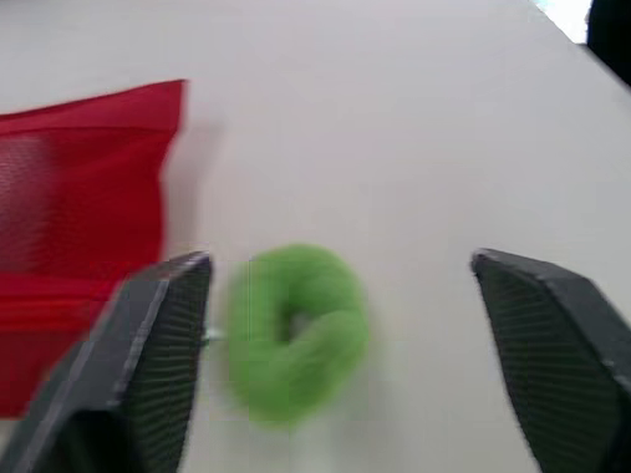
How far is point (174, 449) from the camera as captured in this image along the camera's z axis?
0.070m

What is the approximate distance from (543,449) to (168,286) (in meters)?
0.063

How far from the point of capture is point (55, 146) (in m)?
0.217

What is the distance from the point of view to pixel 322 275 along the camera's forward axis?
18.8 cm

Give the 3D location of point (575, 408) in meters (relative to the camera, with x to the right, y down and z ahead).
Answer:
(0.035, 0.024, 0.067)

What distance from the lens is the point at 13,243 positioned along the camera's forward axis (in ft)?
0.598

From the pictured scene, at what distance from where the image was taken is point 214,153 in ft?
0.845

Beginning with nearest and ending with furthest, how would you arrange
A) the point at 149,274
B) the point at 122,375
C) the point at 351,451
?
the point at 122,375 < the point at 149,274 < the point at 351,451

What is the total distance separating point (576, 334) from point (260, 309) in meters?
0.126

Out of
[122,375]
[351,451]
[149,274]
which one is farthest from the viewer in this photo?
[351,451]

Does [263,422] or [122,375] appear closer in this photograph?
[122,375]

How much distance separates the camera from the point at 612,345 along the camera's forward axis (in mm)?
64

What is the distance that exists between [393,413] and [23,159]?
0.610ft

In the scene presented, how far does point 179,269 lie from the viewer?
81mm

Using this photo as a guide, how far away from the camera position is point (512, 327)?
0.283ft

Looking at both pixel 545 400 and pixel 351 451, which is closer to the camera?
pixel 545 400

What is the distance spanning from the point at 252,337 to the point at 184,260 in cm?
8.2

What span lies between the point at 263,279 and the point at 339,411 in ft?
0.196

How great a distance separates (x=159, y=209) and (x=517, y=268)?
16.9 centimetres

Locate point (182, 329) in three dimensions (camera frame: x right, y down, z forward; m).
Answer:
(-0.021, 0.015, 0.077)

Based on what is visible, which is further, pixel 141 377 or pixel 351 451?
pixel 351 451

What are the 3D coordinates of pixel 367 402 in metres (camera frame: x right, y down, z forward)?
(0.016, 0.052, 0.154)

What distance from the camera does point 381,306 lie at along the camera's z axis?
179mm
